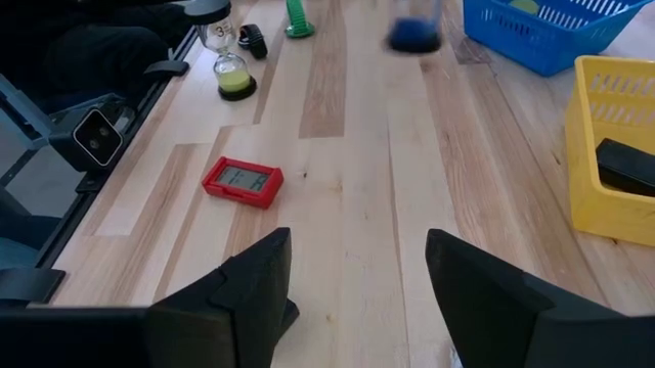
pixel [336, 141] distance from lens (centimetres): 32.4
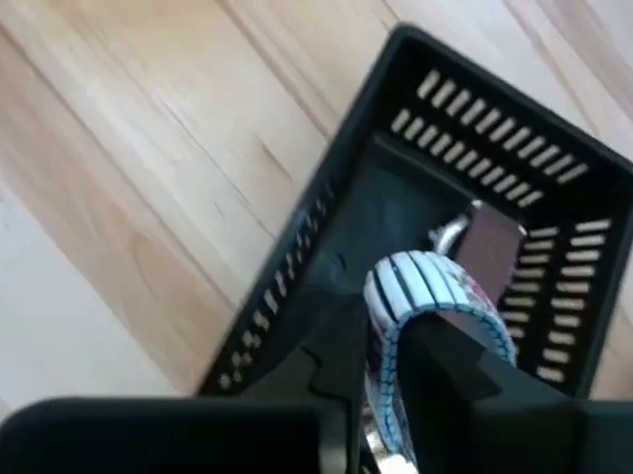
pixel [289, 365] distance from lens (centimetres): 6.9
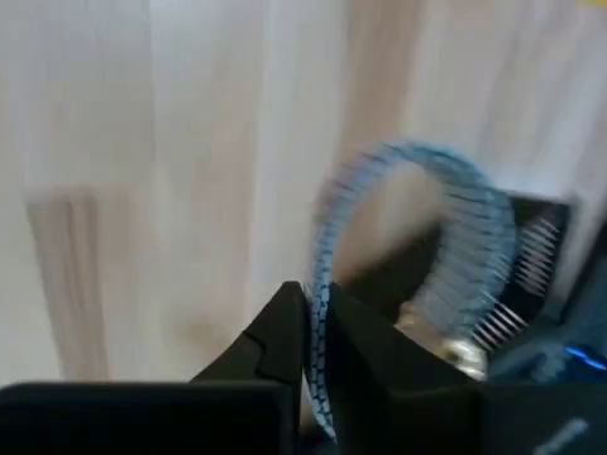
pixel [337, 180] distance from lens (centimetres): 20.7
